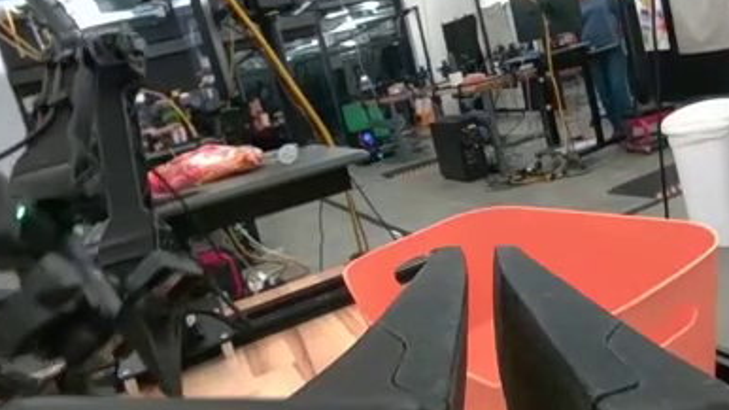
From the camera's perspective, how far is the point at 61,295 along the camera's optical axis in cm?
48.7

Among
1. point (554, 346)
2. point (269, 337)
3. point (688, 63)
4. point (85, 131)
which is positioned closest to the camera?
point (554, 346)

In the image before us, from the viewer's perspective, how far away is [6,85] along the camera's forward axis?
4936 mm

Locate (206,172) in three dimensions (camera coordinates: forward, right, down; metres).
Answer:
(1.195, -0.294, -0.063)

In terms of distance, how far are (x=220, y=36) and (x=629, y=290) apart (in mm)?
932

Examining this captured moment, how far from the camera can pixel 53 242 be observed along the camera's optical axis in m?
0.526

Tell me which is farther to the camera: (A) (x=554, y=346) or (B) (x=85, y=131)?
(B) (x=85, y=131)

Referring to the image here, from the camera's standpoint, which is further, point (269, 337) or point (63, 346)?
point (269, 337)

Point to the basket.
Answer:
(601, 291)

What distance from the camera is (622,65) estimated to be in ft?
13.325

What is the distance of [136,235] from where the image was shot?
66.3cm

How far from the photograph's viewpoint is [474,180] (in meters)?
4.643

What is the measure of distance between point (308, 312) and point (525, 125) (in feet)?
13.995

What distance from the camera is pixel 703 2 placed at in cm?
345.0

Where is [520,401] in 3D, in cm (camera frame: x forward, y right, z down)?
(8.9, 2.3, 2.9)

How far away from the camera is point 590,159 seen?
4383 mm

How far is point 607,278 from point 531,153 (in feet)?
13.781

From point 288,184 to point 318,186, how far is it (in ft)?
0.180
